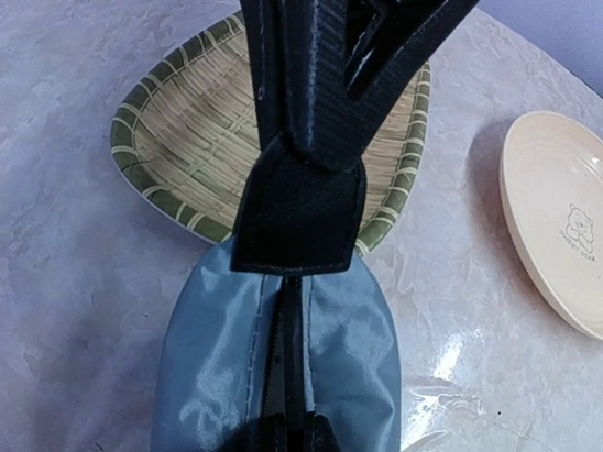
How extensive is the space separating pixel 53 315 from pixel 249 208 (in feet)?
0.533

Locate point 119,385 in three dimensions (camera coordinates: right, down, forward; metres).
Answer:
(-0.091, 0.079, 0.168)

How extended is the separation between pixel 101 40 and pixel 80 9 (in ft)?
0.217

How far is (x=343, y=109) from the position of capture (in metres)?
0.077

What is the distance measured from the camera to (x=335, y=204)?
0.087 meters

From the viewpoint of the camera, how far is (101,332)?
17.7 centimetres

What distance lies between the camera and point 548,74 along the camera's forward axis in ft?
1.193

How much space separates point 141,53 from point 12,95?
109mm

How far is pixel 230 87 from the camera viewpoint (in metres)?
0.243

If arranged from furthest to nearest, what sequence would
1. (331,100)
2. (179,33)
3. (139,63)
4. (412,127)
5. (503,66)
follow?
(503,66)
(179,33)
(139,63)
(412,127)
(331,100)

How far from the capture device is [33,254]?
187mm

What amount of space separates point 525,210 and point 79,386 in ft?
1.002

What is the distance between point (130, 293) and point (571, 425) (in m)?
0.292

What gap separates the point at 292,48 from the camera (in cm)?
7.1

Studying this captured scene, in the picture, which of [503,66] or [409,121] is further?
[503,66]

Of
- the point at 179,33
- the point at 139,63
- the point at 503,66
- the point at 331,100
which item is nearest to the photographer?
the point at 331,100

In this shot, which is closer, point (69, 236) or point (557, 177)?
point (69, 236)

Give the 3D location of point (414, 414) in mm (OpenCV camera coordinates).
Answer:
(62, 101, 187)

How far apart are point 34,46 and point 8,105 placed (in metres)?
0.070

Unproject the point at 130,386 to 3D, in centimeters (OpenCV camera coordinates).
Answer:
(-8.5, 7.9, 16.9)

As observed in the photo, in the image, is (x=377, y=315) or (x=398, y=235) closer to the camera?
(x=377, y=315)

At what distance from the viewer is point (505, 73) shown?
1.113 ft

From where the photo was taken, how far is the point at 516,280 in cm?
23.4
